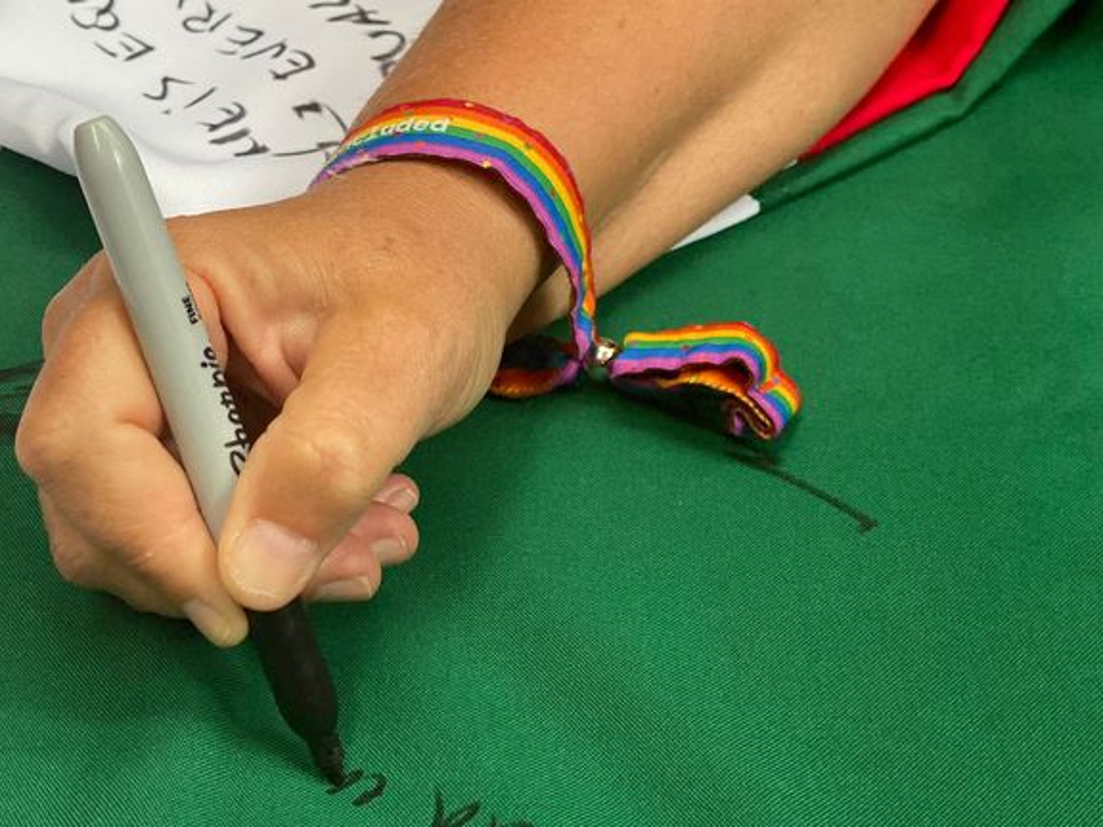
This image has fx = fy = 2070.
The rainbow ribbon bracelet at (554, 200) lies at roughly 0.421 m from the camera.
The scene depth at pixel (412, 251) is 0.393 m.
Seen from the camera, of the black marker at (200, 404) and pixel (156, 64) the further one is pixel (156, 64).
Relative to the camera, pixel (401, 270) sits at a depth of 0.386 m.
Measured point to point, the black marker at (200, 404) and the rainbow ribbon bracelet at (554, 200) are 0.097 m apart.
From the viewpoint of this photo, pixel (454, 638) is 0.399 m away.
